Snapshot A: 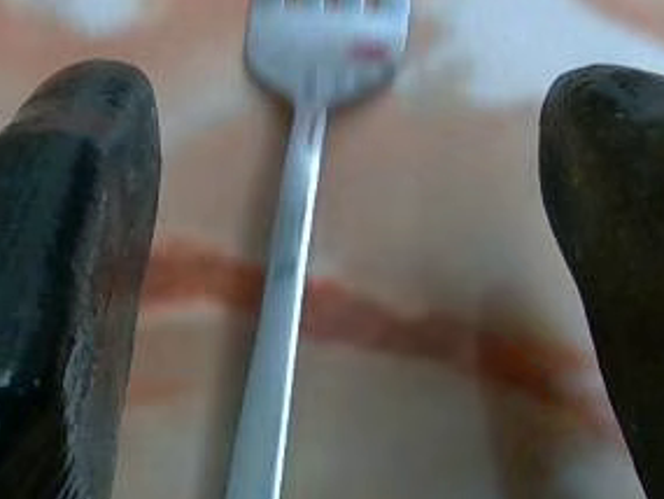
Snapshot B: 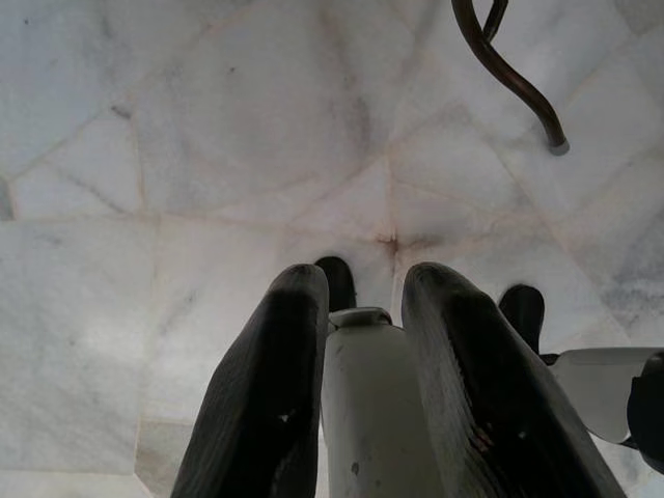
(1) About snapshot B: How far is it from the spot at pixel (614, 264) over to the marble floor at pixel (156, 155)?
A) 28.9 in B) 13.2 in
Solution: A
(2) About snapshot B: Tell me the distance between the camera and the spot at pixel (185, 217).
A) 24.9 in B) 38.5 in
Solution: A
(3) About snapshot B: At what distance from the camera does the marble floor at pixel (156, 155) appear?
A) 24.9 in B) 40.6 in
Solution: A
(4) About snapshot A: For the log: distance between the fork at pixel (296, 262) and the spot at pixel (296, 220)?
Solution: 0.2 in
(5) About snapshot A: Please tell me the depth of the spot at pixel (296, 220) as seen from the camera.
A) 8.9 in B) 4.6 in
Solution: B
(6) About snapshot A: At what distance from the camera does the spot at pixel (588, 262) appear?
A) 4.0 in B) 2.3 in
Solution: A
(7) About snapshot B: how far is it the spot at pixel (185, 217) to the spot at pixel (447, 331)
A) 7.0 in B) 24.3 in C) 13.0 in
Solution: B
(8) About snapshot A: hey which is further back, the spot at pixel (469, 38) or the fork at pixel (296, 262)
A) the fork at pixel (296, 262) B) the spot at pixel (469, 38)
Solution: B
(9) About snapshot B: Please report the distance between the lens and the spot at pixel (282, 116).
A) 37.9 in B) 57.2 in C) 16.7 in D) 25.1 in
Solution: D
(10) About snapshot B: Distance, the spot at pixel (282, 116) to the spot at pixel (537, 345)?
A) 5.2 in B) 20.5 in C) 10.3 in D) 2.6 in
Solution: B
